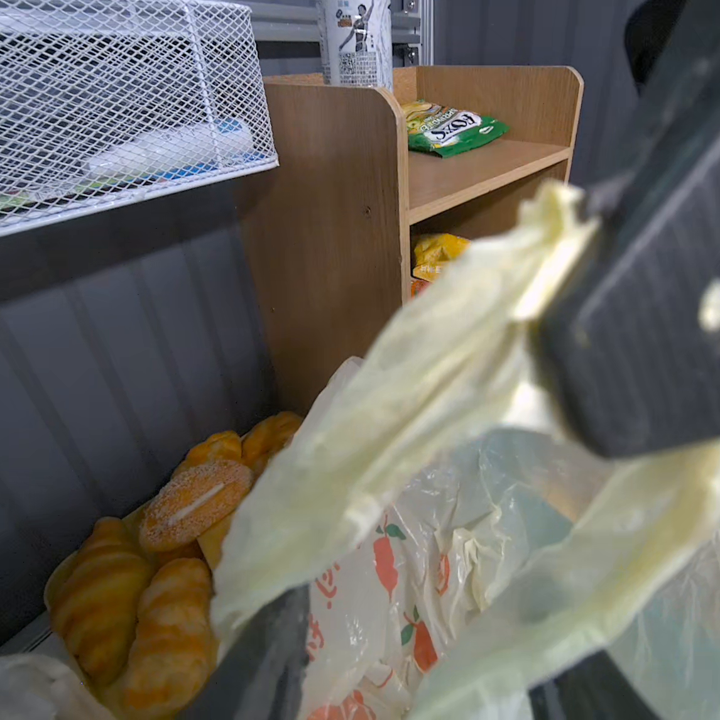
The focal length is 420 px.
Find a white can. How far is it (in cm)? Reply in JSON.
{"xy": [358, 11], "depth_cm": 30.7}
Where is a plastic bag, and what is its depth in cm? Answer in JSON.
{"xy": [40, 687], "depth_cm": 16.8}
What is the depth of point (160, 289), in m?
0.448
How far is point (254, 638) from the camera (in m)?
0.072
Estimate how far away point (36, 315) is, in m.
0.365
